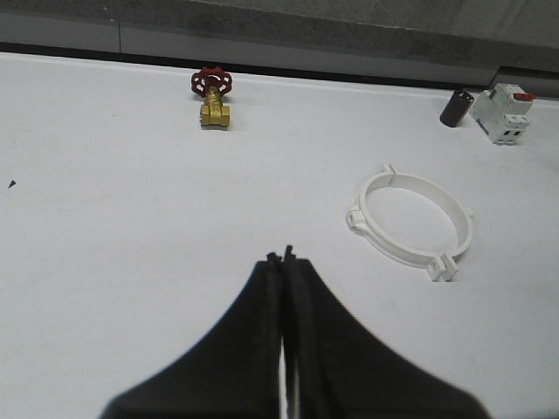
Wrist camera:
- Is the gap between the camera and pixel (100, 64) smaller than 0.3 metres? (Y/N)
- N.
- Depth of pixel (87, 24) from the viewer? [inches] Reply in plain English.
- Pixel (87, 24) lies at roughly 21.3 inches from the camera.
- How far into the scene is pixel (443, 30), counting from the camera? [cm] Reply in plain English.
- In this image, the depth of pixel (443, 30) is roughly 64.5 centimetres.
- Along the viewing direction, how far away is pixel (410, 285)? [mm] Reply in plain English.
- In camera coordinates, pixel (410, 285) has a depth of 417 millimetres.
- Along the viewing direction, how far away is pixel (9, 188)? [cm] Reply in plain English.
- The z-distance from the camera to pixel (9, 188) is 40.2 centimetres.
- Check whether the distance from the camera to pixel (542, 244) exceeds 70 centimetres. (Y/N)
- N.
